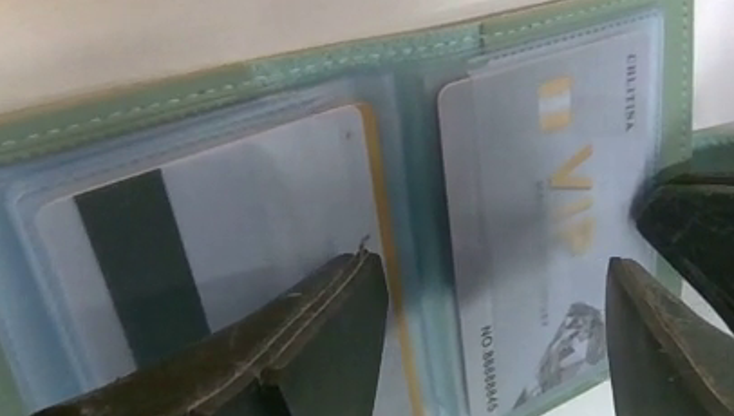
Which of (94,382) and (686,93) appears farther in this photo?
(686,93)

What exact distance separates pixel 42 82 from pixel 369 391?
0.073 metres

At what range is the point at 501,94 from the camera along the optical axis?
0.159 metres

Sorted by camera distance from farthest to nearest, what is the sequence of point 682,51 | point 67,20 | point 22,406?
point 682,51, point 22,406, point 67,20

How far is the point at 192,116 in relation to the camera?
140 millimetres

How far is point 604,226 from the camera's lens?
18.1 cm

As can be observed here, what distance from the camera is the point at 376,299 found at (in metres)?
0.150

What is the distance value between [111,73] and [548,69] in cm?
8.4

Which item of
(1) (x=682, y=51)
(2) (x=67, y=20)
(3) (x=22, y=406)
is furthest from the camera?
(1) (x=682, y=51)

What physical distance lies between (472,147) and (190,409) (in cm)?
9.5

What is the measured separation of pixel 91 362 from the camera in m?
0.151

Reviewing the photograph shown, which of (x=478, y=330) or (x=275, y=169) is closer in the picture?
(x=275, y=169)

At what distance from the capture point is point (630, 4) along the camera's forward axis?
0.541ft

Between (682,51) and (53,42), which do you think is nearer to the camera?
(53,42)

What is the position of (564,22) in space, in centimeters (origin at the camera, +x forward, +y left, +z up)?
(16.0, -4.2, 3.9)

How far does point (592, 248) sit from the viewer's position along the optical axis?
0.595 ft

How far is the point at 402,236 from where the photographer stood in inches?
6.46

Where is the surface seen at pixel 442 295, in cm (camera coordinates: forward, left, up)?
(17.3, -1.7, -1.9)

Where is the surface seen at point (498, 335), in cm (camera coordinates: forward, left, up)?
(17.9, -3.0, -2.9)

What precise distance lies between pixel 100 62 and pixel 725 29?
0.453ft

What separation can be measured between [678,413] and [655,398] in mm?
13

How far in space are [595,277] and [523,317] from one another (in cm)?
2.2

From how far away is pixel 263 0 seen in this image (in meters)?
0.137
